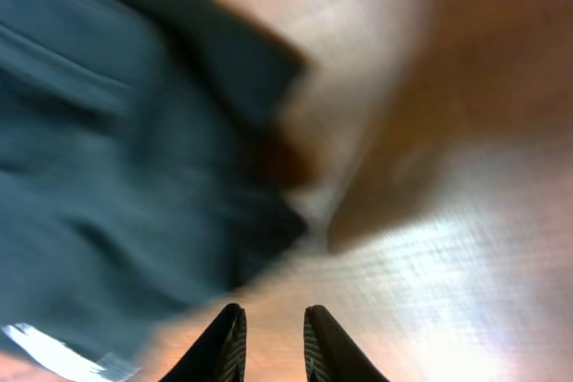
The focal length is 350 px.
Input: From the wrist cam's point of view, where is the dark cloth at (109, 215) relative to the gripper's aim, horizontally and vertically?
Output: Left by 2.3 in, up by 0.4 in
Input: Tell me the distance from the viewpoint to the dark cloth at (109, 215).
Output: 5.0 in
